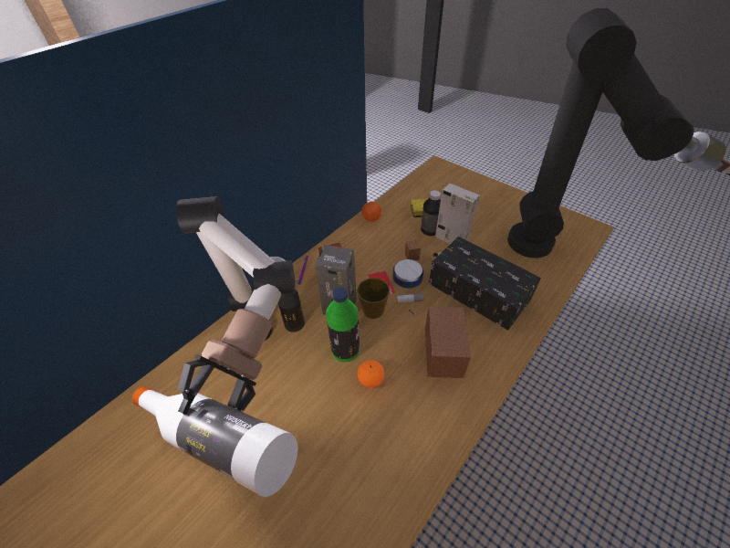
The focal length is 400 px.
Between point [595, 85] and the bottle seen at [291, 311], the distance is 32.5 inches.
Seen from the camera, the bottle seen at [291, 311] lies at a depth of 37.4 inches.
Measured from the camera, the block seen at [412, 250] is 44.9 inches away.
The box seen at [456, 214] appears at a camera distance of 44.4 inches.
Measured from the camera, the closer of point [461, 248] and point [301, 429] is point [301, 429].
